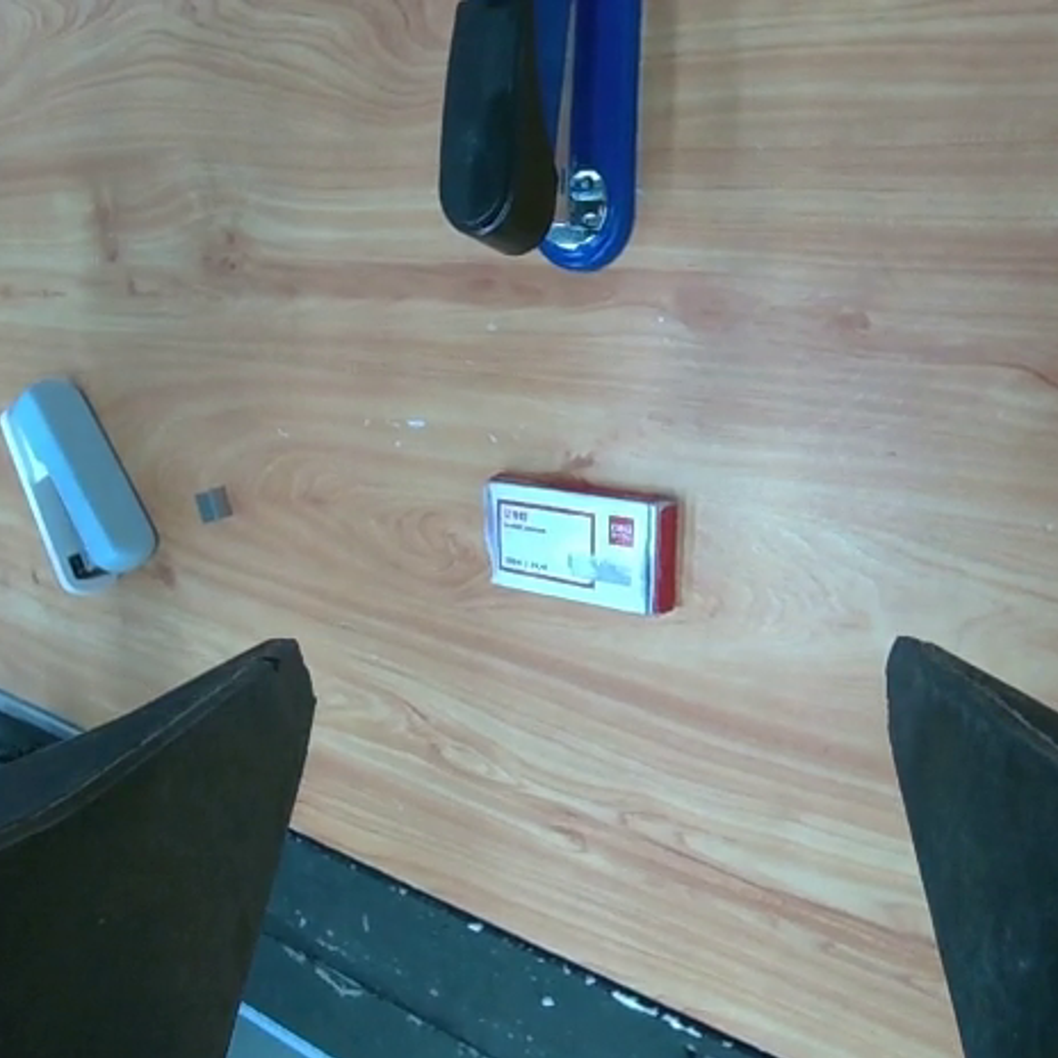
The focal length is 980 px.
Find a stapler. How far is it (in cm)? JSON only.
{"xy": [543, 67], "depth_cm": 26.9}
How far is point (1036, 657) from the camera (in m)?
0.274
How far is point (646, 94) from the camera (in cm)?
30.1
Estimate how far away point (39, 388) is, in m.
0.485
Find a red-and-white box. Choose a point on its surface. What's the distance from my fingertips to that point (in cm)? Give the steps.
Where the fingertips would meet: pixel (557, 660), depth ~ 14.9 cm
Red-and-white box: pixel (582, 541), depth ~ 33.6 cm
Ahead = object depth - fingertip depth = 33.6 - 14.9 = 18.7 cm
Right of the fingertips ~ 0.1 cm
Down from the fingertips ~ -1.8 cm
Total distance = sqrt(ahead**2 + right**2 + down**2) = sqrt(18.7**2 + 0.1**2 + (-1.8)**2) = 18.8 cm
